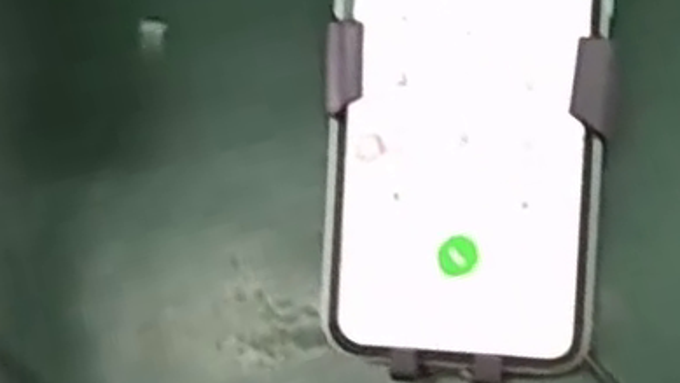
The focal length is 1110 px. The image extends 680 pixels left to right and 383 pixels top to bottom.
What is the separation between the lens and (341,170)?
31.6 cm

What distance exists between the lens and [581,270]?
30.5 cm

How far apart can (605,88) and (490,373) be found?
84 mm

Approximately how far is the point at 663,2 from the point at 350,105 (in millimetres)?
108

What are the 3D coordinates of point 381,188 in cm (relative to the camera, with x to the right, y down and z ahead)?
(1.2, -0.1, 31.4)

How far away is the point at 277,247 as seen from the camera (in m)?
0.352

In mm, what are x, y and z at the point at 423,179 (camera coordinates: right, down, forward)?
(24, -3, 311)

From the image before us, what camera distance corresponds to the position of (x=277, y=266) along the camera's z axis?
0.349 m

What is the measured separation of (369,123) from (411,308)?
0.053 meters

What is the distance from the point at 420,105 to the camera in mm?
310

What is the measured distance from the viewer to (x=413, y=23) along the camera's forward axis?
0.309m

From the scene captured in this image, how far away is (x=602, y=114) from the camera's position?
0.300 meters

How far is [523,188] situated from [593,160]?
0.83 inches

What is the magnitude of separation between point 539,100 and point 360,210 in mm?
59

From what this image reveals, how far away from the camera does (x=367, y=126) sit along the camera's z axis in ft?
1.028

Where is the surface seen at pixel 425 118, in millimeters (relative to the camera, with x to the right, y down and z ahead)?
(24, -21, 310)

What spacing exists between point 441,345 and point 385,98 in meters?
0.070

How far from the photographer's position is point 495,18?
305mm
